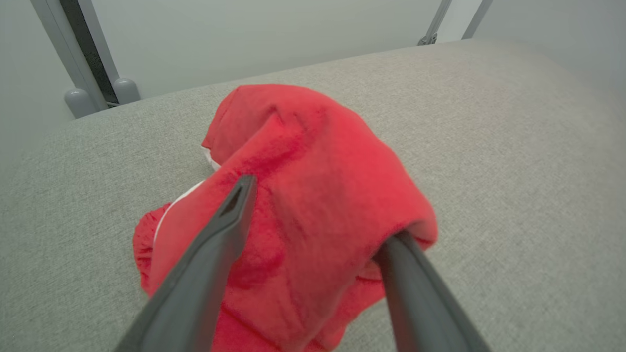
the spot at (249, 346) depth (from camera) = 100 mm.
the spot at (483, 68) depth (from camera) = 443 mm.
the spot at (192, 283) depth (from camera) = 63 mm.
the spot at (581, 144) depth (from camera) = 329 mm.
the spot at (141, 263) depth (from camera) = 135 mm.
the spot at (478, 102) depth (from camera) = 349 mm.
